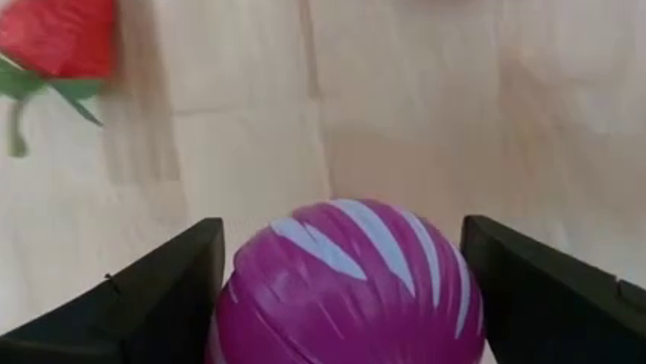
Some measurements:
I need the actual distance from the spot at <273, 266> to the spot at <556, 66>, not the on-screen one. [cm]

~8.8 centimeters

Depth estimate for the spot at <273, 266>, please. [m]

Somewhere near 0.080 meters.

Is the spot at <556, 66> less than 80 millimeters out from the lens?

Nope.

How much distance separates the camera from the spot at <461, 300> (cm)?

Roughly 8.4 centimeters.

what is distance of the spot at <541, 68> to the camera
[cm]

Approximately 12.4 centimeters.

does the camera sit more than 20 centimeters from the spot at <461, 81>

Nope.

